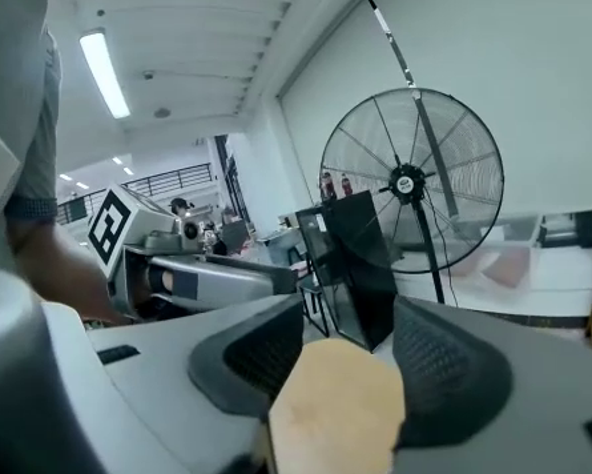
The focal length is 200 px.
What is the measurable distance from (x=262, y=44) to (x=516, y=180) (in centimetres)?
254.7

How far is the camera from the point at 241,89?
2365mm

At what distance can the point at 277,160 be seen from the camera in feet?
8.09

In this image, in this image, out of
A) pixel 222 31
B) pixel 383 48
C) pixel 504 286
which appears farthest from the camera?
pixel 222 31

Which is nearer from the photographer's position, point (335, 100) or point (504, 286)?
point (504, 286)

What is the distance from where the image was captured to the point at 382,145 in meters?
0.69

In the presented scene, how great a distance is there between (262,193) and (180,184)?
528.9cm

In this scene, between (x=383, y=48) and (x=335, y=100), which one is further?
(x=335, y=100)

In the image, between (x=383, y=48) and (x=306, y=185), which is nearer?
(x=383, y=48)

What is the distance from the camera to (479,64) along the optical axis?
513mm

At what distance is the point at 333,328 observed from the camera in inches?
64.79

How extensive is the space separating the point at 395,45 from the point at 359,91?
17.86 inches

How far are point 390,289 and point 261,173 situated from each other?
2.55 m

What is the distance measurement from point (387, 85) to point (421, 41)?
38.0cm

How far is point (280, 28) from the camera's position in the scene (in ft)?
4.44

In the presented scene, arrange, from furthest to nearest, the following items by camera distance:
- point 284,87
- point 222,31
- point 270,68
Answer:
point 284,87, point 270,68, point 222,31

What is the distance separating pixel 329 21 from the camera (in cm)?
110.5

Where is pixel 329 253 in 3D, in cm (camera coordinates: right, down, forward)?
(19.6, 10.3, 120.3)

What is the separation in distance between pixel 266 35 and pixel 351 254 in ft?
7.32

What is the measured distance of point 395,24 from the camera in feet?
2.49

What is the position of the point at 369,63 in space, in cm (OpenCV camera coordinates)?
(48.3, -127.9, 107.4)

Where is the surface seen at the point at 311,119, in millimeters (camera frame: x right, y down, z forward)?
(126, -1240, 1902)

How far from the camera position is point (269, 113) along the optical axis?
2280mm
